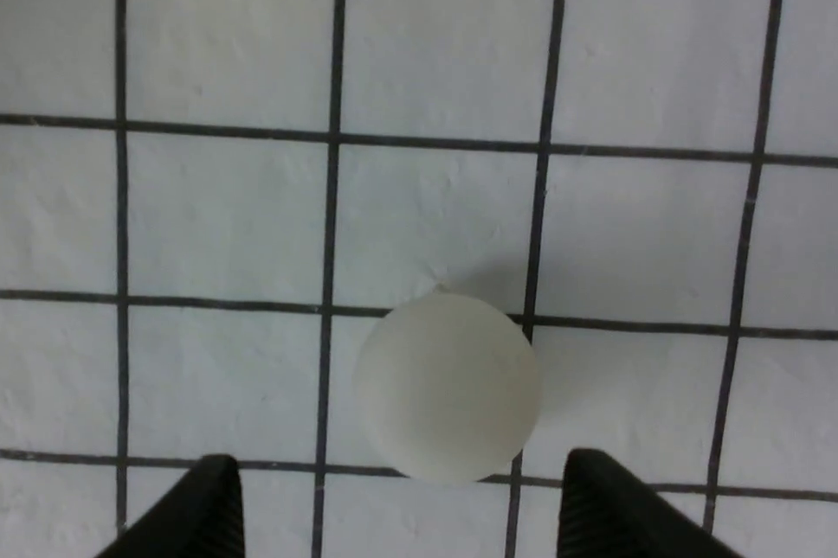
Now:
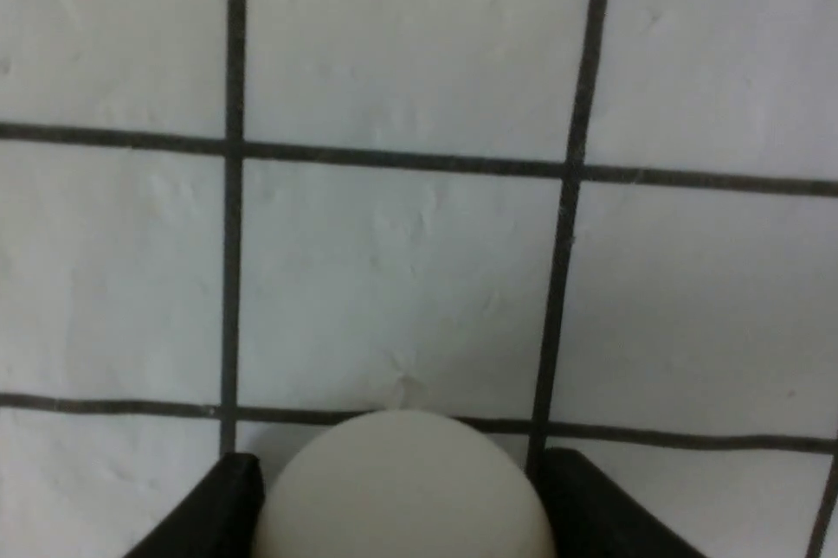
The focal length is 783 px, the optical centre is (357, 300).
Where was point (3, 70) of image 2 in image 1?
[197, 93]
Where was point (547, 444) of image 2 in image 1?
[534, 330]
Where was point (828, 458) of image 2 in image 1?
[724, 338]
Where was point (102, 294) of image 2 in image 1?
[251, 231]
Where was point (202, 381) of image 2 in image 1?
[310, 289]
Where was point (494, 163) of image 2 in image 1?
[494, 144]
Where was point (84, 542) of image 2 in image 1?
[233, 399]
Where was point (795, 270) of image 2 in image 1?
[690, 210]
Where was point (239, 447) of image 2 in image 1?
[333, 333]
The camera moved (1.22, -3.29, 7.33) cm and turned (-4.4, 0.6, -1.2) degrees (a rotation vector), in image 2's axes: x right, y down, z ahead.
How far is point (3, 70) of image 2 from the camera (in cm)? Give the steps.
Same point in image 1: (197, 93)
Lens distortion: small
Without the rotation = (197, 93) rotated by (4.4, -0.6, 1.2) degrees = (190, 23)
Shift in x = 190 - 3 = 187 px
Pixels from centre = 190 - 357 = -167 px
Depth = (focal length * move right - pixels from centre * move ahead) / shift = (783 * 1.22 - (-167) * 7.33) / 187 = (955.26 - (-1224.11)) / 187 = 2179.37 / 187 = 11.7 cm
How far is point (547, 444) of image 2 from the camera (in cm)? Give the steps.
Same point in image 1: (534, 330)
Lens distortion: small
Without the rotation = (534, 330) rotated by (4.4, -0.6, 1.2) degrees = (525, 273)
Shift in y = 273 - 444 = -171 px
Pixels from centre = 273 - 300 = -27 px
Depth = (focal length * move down - pixels from centre * move ahead) / shift = (783 * (-3.29) - (-27) * 7.33) / (-171) = (-2576.07 - (-197.91)) / (-171) = -2378.16 / (-171) = 13.9 cm
